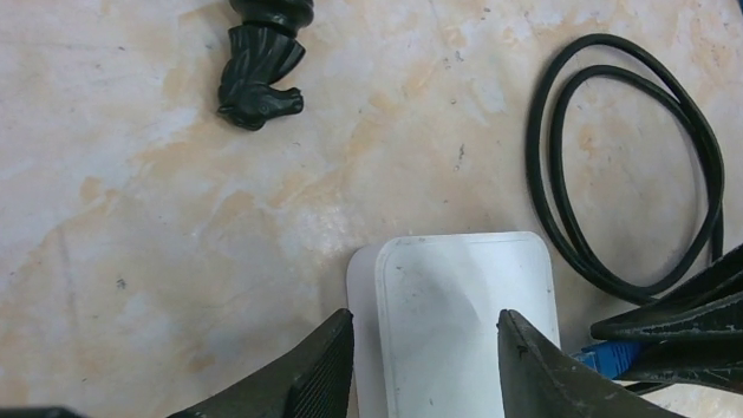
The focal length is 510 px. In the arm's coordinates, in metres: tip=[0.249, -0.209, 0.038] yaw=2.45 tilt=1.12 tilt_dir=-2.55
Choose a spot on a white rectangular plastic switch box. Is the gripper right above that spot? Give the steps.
White rectangular plastic switch box: at (434, 283)
Going straight down, the gripper lands at: (421, 324)
Gap right in the picture ≈ 0.004 m
Gap up in the picture ≈ 0.012 m
Picture right, in the arm's axes = (cos(yaw), sin(yaw)) = (cos(2.45), sin(2.45)) = (-0.770, 0.638)
Picture up, in the arm's axes = (-sin(yaw), cos(yaw)) = (-0.638, -0.770)
Move = gap right × picture right + gap up × picture up = 0.004 × (-0.770, 0.638) + 0.012 × (-0.638, -0.770) = (-0.011, -0.007) m
Goal = tip + move = (0.249, -0.209) + (-0.011, -0.007) = (0.238, -0.216) m
Distance to move = √((-0.011)² + (-0.007)²) = 0.013 m
Lined up (within 0.02 m)? 0.013 < 0.02, so yes
